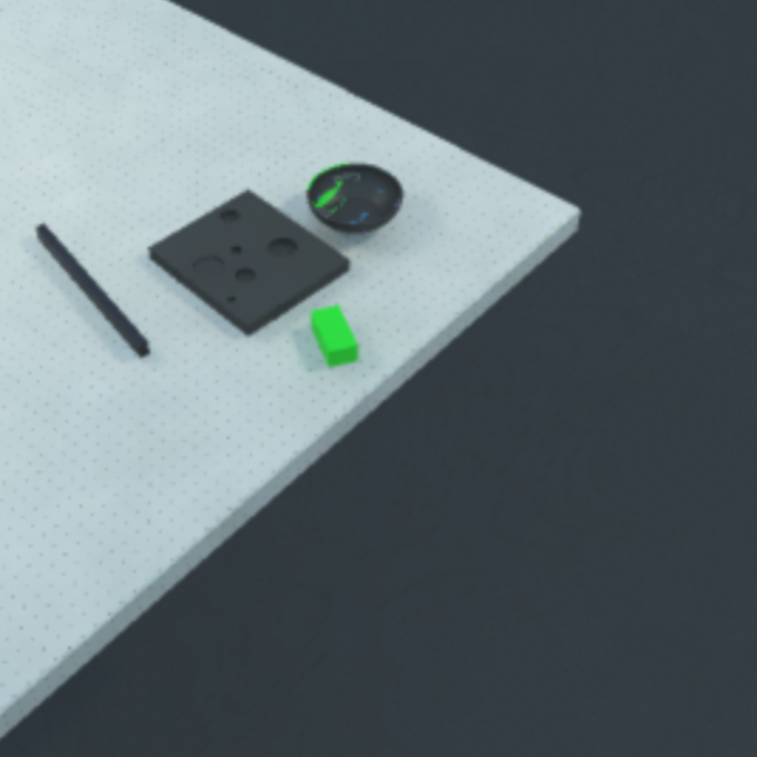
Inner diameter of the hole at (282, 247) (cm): 2.7
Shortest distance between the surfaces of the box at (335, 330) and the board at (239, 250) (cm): 2.8
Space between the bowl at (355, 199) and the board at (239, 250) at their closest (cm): 1.4
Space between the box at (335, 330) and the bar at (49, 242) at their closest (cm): 14.1
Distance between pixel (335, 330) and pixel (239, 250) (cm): 14.3
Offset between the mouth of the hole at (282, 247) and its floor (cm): 0.9
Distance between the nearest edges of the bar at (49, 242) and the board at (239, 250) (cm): 6.2
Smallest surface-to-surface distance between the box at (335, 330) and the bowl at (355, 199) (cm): 9.5
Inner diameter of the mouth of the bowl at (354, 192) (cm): 8.8
